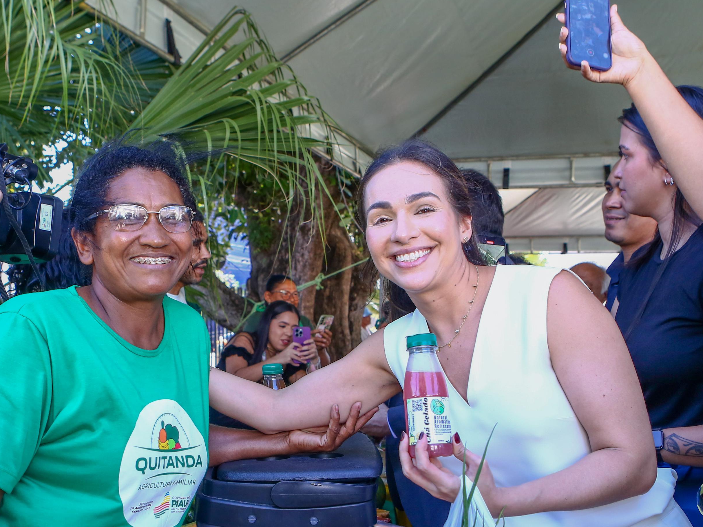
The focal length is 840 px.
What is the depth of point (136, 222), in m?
1.231
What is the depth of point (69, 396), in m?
1.107
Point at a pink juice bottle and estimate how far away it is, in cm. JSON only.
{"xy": [427, 397], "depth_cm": 115.0}
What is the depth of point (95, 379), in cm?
112.1
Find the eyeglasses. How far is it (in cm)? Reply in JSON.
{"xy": [141, 216], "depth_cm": 123.3}
